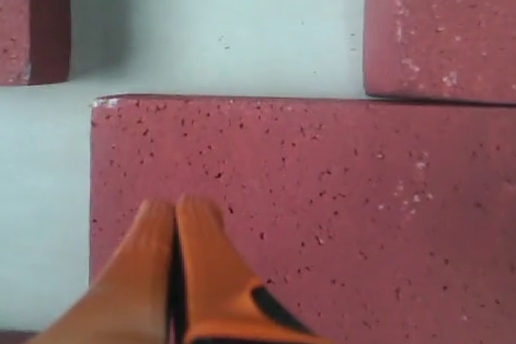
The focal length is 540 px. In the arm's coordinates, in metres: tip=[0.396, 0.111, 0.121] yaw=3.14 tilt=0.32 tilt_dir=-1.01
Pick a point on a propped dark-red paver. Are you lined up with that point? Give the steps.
Propped dark-red paver: at (382, 215)
Going straight down, the gripper lands at: (215, 157)
Gap right in the picture: about 0.062 m
Gap up in the picture: about -0.018 m
Picture right, in the arm's axes = (cos(yaw), sin(yaw)) = (cos(3.14), sin(3.14)) = (-1.000, 0.002)
Picture up, in the arm's axes = (-sin(yaw), cos(yaw)) = (-0.002, -1.000)
Move = gap right * picture right + gap up * picture up = 0.062 * (-1.000, 0.002) + (-0.018) * (-0.002, -1.000) = (-0.062, 0.018) m
Goal = tip + move = (0.396, 0.111) + (-0.062, 0.018) = (0.334, 0.129) m
Distance to move = sqrt((-0.062)^2 + 0.018^2) = 0.065 m
Lined up (within 0.02 m)? 0.065 >= 0.02, so no
